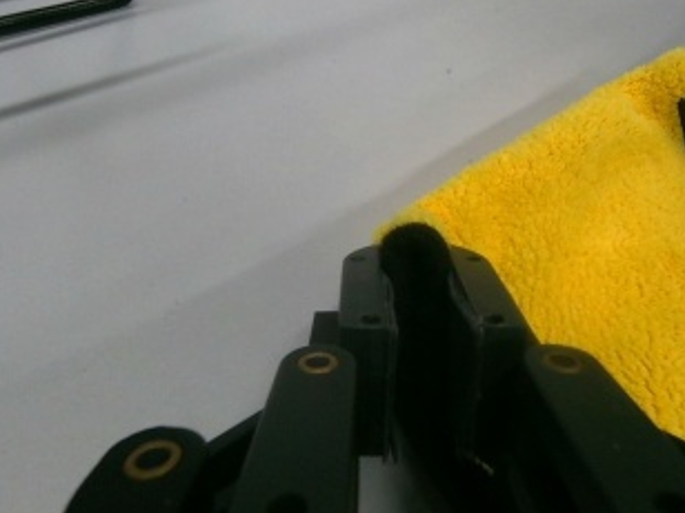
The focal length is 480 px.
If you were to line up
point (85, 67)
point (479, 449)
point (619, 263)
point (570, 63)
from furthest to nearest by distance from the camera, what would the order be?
point (570, 63) → point (85, 67) → point (619, 263) → point (479, 449)

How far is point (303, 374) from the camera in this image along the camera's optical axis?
6.8 centimetres

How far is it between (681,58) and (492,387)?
5.25 inches

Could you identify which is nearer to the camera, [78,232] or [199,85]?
[78,232]

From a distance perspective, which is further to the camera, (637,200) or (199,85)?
(199,85)

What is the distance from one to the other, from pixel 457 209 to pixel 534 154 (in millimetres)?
27

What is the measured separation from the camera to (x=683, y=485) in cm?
4.6

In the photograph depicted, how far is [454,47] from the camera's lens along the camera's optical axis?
0.544 feet

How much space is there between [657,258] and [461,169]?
0.188 feet

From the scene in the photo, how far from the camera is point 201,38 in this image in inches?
5.82

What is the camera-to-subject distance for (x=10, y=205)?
0.12 meters

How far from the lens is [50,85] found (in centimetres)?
13.2

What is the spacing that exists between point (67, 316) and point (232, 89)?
0.249 ft

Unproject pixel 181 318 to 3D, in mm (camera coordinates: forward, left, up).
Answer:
(110, 36, -14)

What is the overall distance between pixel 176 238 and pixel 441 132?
83 millimetres

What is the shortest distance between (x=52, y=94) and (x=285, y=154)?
0.06 m

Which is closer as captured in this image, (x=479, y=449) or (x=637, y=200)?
(x=479, y=449)

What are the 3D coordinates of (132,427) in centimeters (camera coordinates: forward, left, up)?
(9.9, 4.3, -3.5)

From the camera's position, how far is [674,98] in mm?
142

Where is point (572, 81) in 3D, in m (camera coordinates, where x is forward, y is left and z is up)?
(0.169, -0.082, 0.063)

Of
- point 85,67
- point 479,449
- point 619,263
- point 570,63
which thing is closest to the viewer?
point 479,449

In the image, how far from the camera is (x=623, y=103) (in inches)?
5.53

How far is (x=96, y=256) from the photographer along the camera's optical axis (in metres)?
0.11
